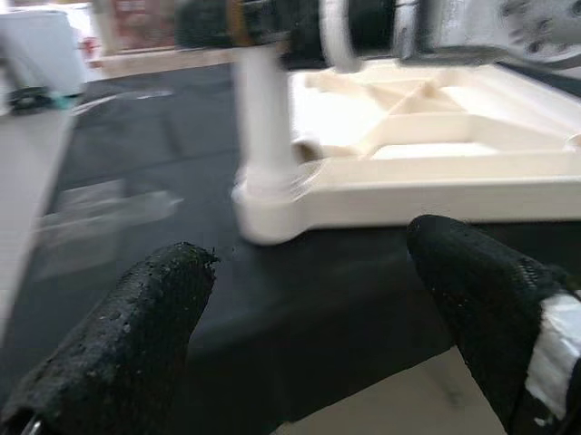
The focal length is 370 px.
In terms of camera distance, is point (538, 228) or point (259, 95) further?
point (538, 228)

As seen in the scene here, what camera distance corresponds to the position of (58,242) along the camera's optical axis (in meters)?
0.32

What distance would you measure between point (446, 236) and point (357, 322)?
0.634 feet

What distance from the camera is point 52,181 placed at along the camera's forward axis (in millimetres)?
422

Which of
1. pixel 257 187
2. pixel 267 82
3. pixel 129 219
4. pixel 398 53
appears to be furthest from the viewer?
pixel 129 219

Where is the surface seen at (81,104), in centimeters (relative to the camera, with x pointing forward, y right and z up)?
(68.0, -38.7, 21.1)

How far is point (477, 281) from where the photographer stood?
0.07 metres

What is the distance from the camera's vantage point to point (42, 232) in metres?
0.34

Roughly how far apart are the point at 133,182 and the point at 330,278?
25.8 centimetres

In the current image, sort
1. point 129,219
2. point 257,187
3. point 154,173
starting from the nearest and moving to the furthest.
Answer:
point 257,187 < point 129,219 < point 154,173

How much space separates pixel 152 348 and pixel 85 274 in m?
0.25

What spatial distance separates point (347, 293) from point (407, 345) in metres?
0.08

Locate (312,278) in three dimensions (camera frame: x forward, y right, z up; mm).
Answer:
(267, 14, -42)

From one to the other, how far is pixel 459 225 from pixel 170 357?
0.07 metres

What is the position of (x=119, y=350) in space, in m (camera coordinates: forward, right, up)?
(0.059, -0.027, -0.021)

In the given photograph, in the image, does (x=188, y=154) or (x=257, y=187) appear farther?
(x=188, y=154)

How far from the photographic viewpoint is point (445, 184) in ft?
0.89

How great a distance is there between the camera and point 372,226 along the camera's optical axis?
0.31m

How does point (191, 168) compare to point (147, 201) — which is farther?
point (191, 168)

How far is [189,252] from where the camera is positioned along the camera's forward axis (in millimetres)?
88

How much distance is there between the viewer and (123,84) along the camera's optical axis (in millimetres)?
799

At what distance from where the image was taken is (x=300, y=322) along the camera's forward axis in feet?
0.82

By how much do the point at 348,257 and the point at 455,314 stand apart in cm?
20.1
